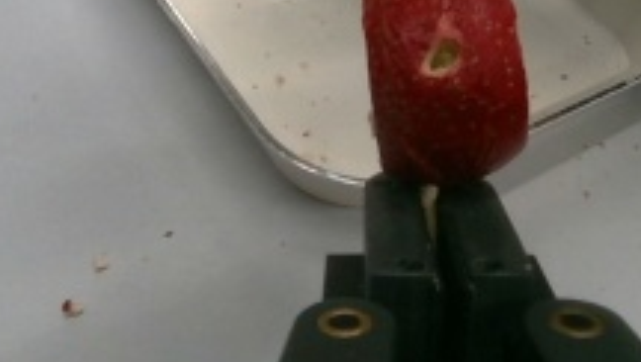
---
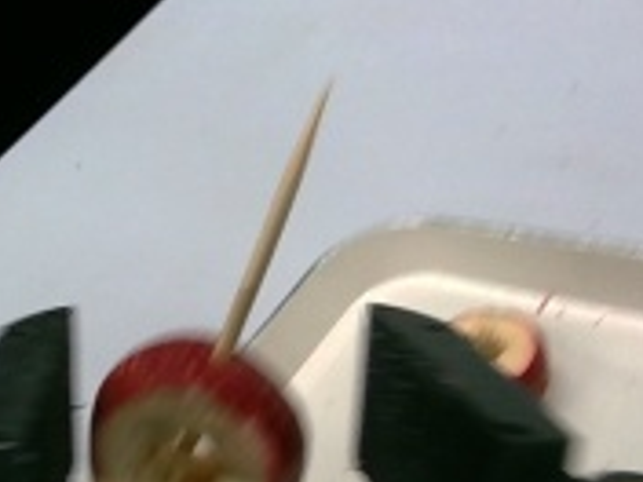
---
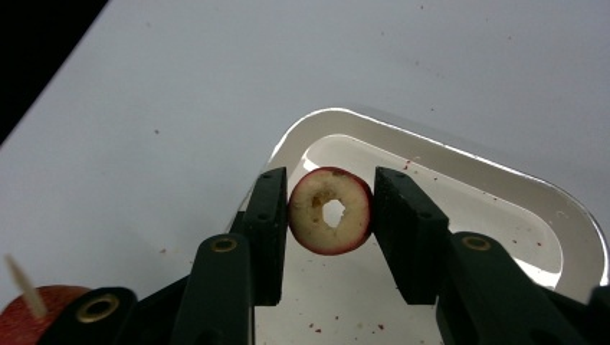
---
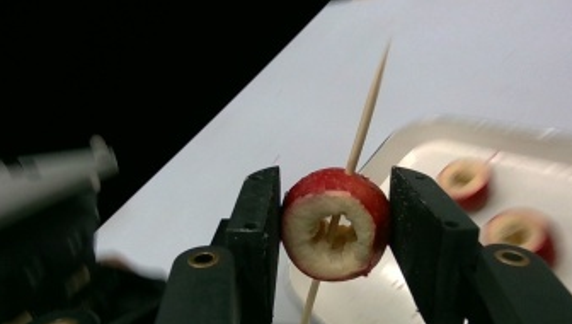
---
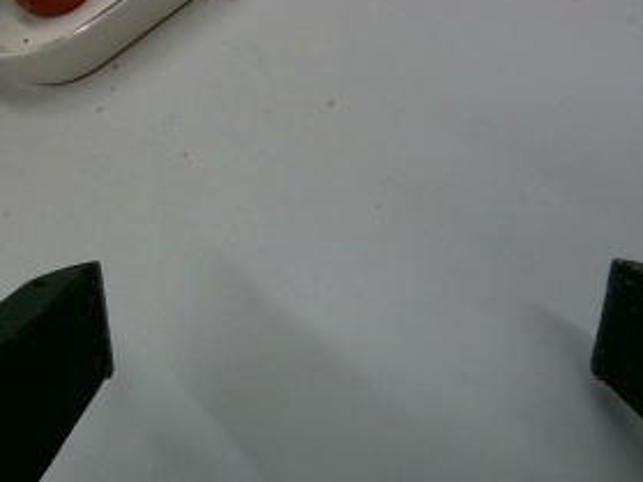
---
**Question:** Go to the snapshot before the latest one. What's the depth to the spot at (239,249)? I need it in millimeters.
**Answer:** 72 mm

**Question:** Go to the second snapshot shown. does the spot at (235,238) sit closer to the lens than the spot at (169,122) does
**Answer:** yes

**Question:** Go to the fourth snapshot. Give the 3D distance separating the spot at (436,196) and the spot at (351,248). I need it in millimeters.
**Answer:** 22 mm

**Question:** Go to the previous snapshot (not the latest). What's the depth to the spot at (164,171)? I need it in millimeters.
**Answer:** 530 mm

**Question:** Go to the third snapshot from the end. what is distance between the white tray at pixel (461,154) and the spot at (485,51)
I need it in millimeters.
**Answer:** 72 mm

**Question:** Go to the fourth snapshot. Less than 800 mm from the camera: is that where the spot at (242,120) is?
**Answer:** yes

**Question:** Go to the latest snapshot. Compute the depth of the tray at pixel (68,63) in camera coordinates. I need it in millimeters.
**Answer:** 164 mm

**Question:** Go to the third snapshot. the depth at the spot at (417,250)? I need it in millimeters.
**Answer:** 70 mm

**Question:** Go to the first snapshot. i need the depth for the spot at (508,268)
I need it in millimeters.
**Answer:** 73 mm

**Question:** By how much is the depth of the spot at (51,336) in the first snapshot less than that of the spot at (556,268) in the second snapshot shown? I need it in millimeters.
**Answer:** 103 mm

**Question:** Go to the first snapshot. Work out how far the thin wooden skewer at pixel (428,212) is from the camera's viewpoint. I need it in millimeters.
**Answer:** 92 mm

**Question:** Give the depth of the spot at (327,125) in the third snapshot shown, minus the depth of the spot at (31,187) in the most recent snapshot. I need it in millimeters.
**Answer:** 33 mm

